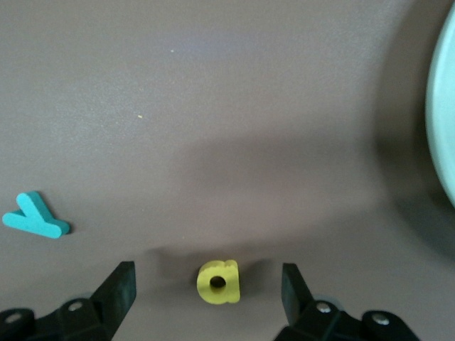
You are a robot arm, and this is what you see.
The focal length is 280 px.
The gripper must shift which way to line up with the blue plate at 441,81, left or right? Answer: Right
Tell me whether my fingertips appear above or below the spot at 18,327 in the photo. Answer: Above
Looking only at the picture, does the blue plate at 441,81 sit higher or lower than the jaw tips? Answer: Higher
